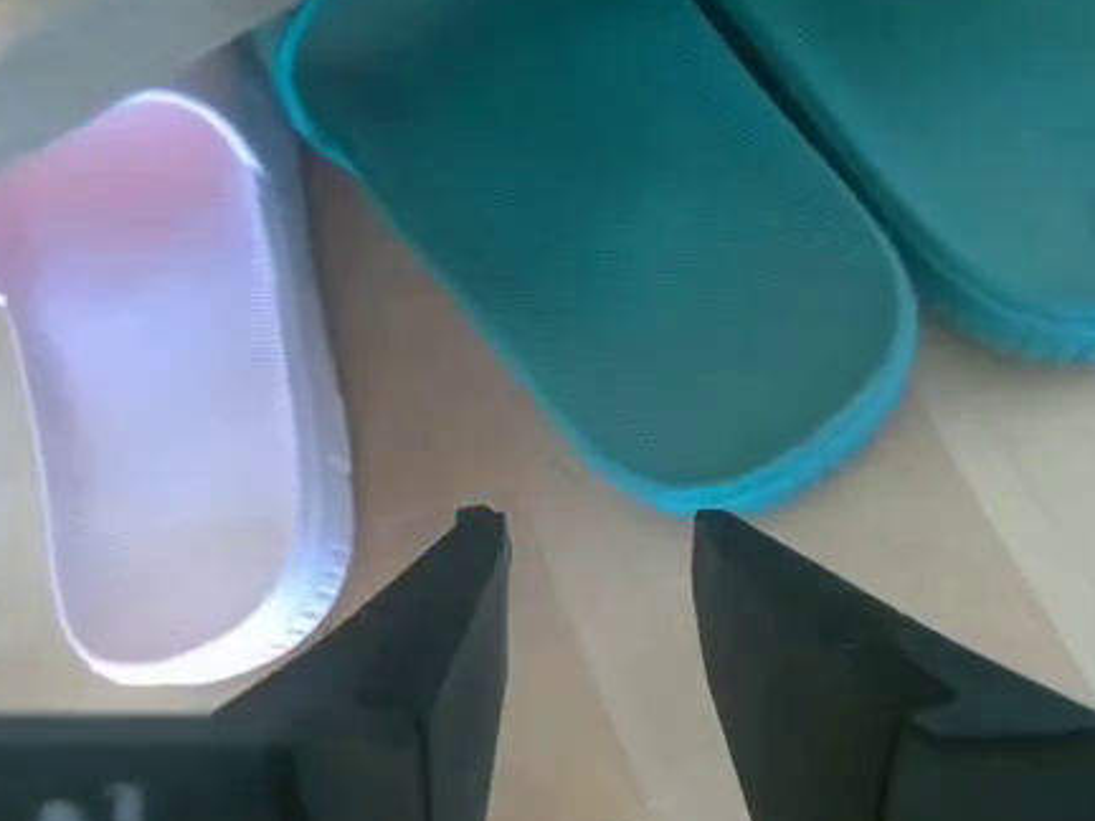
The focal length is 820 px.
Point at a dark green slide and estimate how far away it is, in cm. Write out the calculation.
Location: (655, 247)
Endpoints: (475, 320), (750, 80)
Size in pixels = √((750 − 475)² + (320 − 80)²) = 365 px
Physical size ≈ 8.6 cm
Depth = focal length × physical size ÷ size in pixels = 820 × 8.6 ÷ 365 = 19.3 cm
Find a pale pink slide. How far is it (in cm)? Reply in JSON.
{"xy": [133, 241], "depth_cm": 23.6}
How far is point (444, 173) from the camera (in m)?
0.21
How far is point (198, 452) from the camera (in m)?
0.22
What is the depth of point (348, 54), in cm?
22.2
